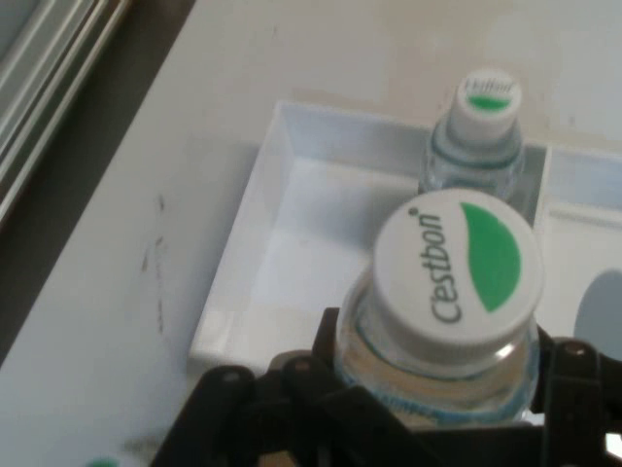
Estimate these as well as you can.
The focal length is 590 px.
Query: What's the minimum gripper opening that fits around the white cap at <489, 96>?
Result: 1.2 inches.
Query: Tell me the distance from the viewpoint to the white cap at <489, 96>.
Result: 11.3 inches.
